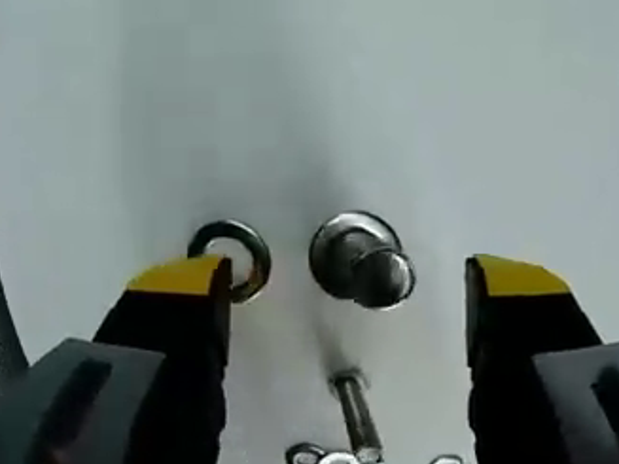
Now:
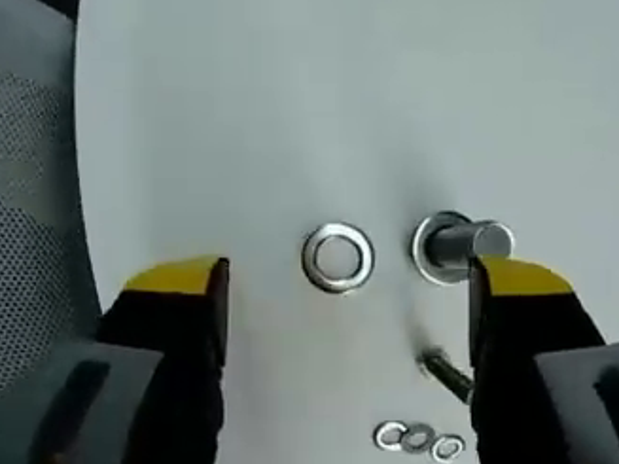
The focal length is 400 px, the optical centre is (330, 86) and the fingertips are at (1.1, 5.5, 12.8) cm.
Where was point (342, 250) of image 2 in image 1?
[236, 252]
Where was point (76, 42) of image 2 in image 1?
out of view
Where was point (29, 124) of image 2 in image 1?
out of view
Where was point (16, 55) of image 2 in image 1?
out of view
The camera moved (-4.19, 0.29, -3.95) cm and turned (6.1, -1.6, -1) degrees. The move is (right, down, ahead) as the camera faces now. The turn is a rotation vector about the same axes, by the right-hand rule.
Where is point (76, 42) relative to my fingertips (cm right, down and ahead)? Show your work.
Same point in image 1: out of view, so can't triangulate
Depth by eye ≈ 22.8 cm
Right of the camera ≈ -17.1 cm
Down from the camera ≈ -3.0 cm
Offset = (right, down, depth) - fingertips = (-17.1, -3.0, 22.8) - (1.1, 5.5, 12.8) = (-18.2, -8.5, 10.0) cm
Between the fingers? no
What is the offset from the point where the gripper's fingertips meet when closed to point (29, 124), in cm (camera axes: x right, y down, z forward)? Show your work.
Same point in image 1: out of view, so can't triangulate
Depth by eye ≈ 18.8 cm
Right of the camera ≈ -18.0 cm
Down from the camera ≈ 2.2 cm
Offset = (right, down, depth) - fingertips = (-18.0, 2.2, 18.8) - (1.1, 5.5, 12.8) = (-19.1, -3.3, 6.0) cm
Between the fingers? no
